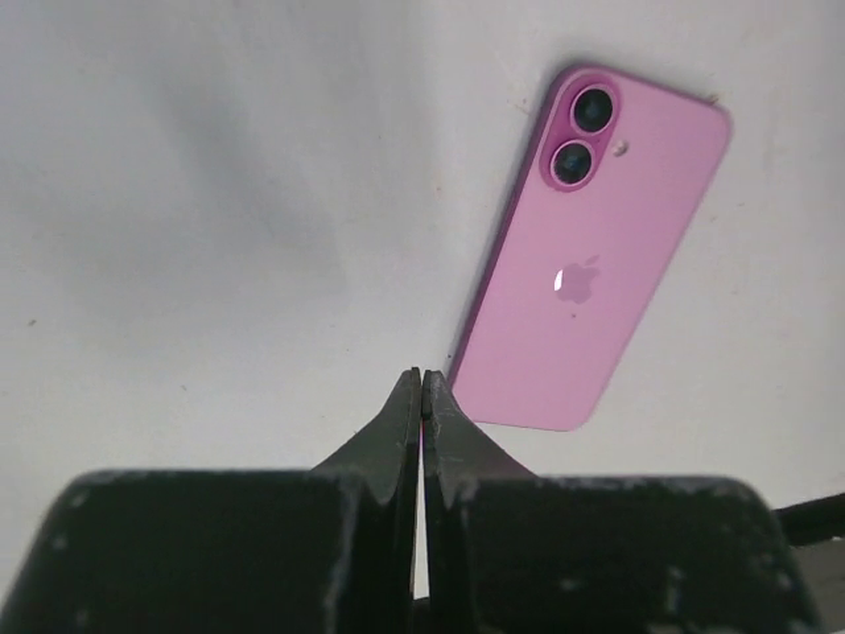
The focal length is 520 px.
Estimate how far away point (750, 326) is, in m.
0.237
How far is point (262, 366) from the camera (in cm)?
20.5
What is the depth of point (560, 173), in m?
0.177
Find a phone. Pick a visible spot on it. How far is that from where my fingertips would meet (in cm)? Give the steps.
Where the fingertips would meet: at (420, 382), depth ≈ 14.9 cm
Phone: at (626, 151), depth ≈ 18.0 cm
Forward = object depth − fingertip depth = 18.0 − 14.9 = 3.1 cm
Right of the fingertips ≈ 7.2 cm
Down from the fingertips ≈ -7.7 cm
Straight-line distance = √(forward² + right² + down²) = √(3.1² + 7.2² + (-7.7)²) = 11.0 cm
